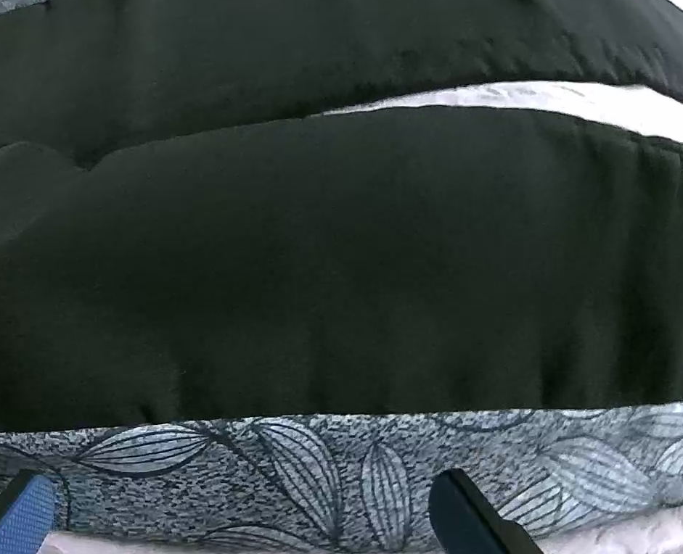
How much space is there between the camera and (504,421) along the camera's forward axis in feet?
0.53

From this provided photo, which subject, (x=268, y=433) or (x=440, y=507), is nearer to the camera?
(x=440, y=507)

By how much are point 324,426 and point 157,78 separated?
18.6 centimetres

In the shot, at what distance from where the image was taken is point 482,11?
224 millimetres

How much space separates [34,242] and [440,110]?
160mm

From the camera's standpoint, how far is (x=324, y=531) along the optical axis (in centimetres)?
14.6

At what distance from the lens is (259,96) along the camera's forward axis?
7.96 inches

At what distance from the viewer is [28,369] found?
129mm

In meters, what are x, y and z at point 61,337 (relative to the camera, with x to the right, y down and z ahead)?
(-0.096, 0.019, 0.132)

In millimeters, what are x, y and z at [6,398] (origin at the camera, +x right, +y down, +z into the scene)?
(-124, 43, 128)

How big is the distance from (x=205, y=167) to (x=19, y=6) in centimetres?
26.1

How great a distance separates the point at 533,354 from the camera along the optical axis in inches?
6.42

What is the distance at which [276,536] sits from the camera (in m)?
0.14

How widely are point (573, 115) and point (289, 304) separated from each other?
15.1cm

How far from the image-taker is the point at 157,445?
140 millimetres

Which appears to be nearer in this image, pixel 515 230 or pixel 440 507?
pixel 440 507

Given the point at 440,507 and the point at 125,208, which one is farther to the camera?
the point at 125,208
